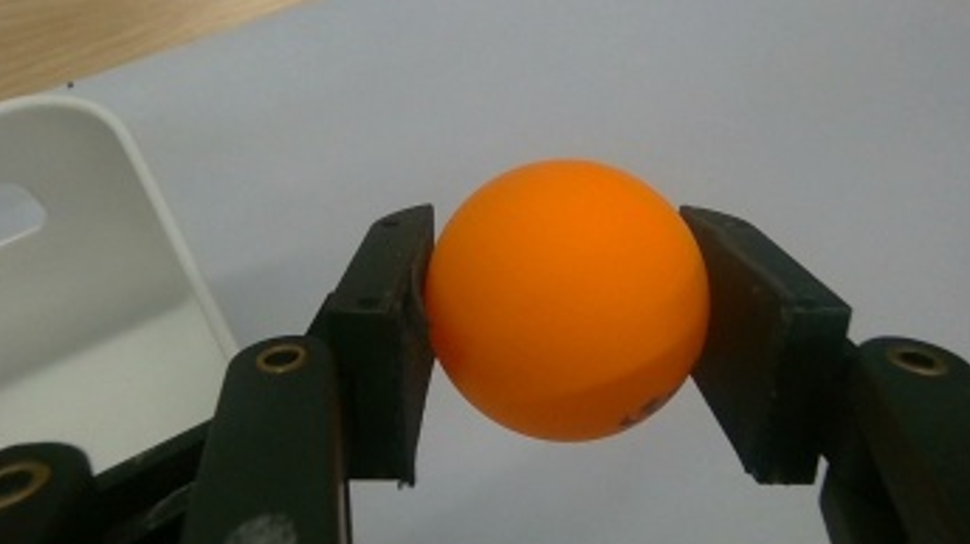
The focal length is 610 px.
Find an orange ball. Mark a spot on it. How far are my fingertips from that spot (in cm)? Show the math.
Where the fingertips would meet: at (548, 259), depth ≈ 11.2 cm
Orange ball: at (565, 274), depth ≈ 8.2 cm
Forward = object depth - fingertip depth = 8.2 - 11.2 = -3.0 cm
Right of the fingertips ≈ 0.0 cm
Down from the fingertips ≈ 0.2 cm
Distance = √(forward² + right² + down²) = √((-3.0)² + 0.0² + 0.2²) = 3.0 cm
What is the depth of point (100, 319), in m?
0.21
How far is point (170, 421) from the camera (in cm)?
20.6
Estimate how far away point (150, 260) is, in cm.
19.9
